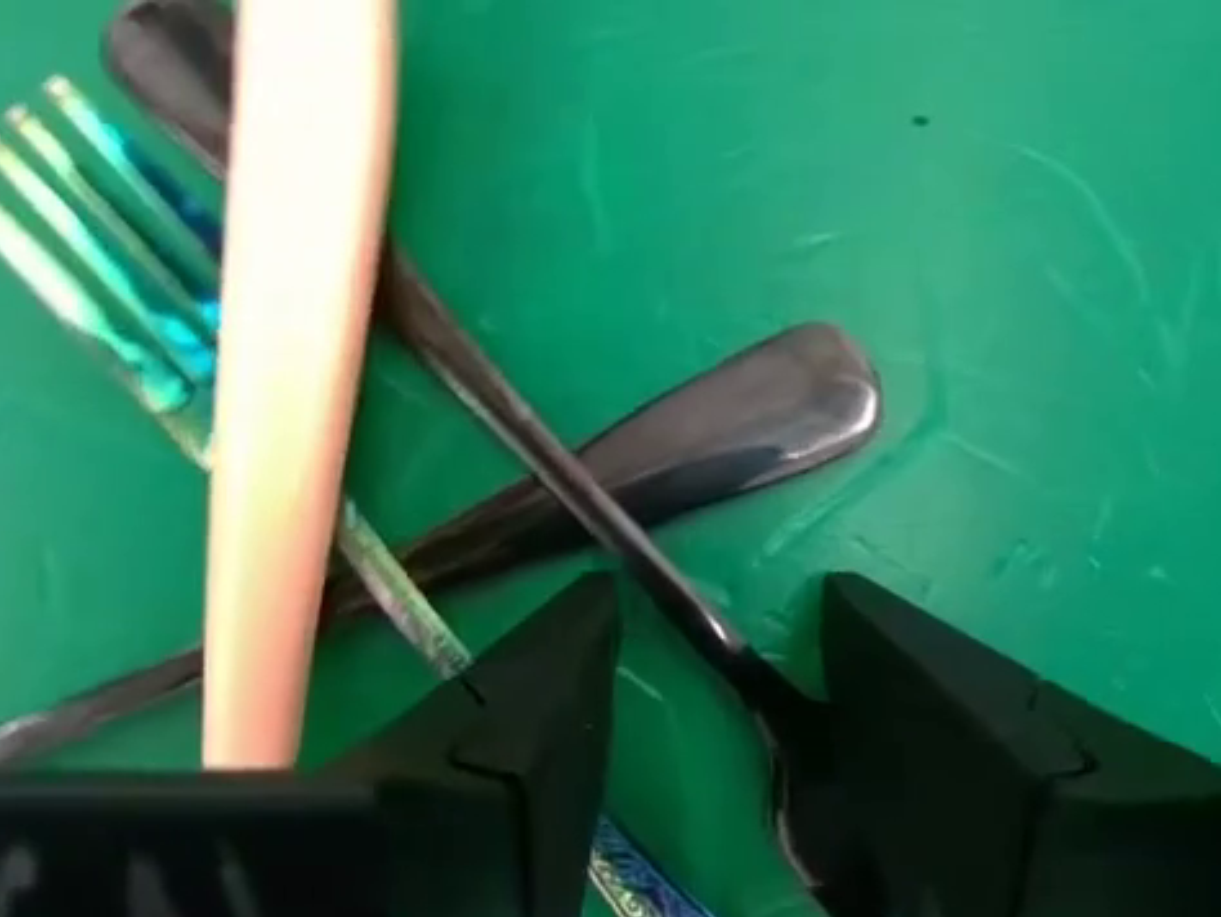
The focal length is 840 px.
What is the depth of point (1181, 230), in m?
0.102
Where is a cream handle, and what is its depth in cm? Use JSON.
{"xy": [294, 361], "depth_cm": 8.3}
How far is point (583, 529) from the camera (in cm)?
9.9
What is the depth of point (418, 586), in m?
0.098
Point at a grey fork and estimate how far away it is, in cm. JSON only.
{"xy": [580, 503], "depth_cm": 9.8}
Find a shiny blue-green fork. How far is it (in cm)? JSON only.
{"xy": [81, 220], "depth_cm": 10.1}
